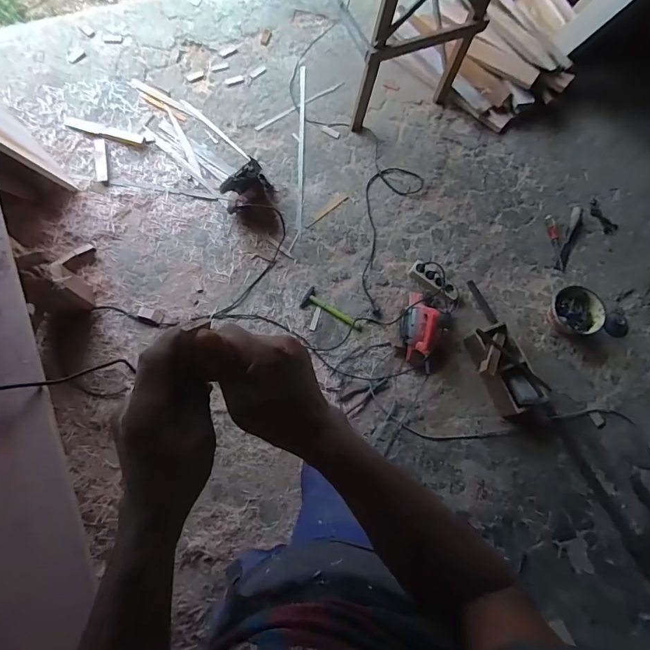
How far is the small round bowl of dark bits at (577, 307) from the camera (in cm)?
151.3
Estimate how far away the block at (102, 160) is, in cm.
161.4
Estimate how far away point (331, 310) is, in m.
1.482
